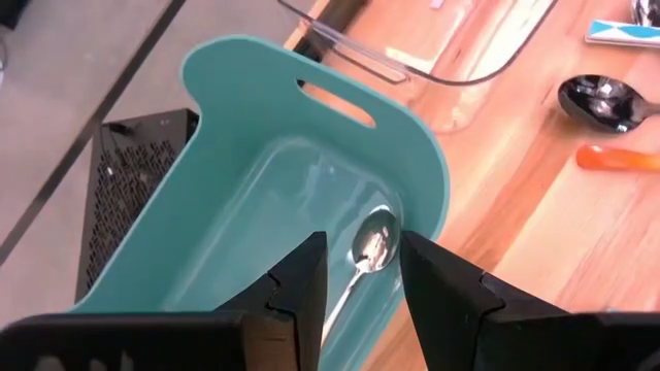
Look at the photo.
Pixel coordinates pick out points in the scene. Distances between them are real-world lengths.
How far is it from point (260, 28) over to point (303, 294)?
About 149.6 cm.

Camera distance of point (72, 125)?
It's 150.8 cm away.

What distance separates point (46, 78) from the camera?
Depth: 161.6 cm.

